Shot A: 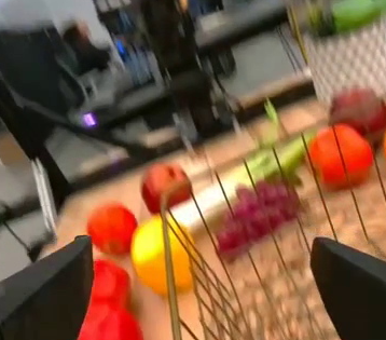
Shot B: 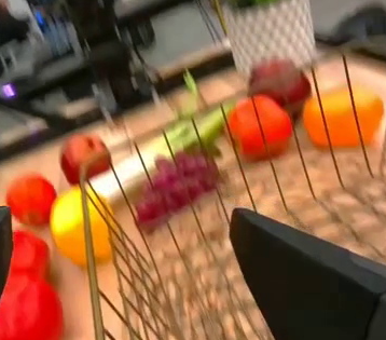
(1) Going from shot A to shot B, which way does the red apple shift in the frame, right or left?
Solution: Left
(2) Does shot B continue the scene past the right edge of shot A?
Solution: Yes
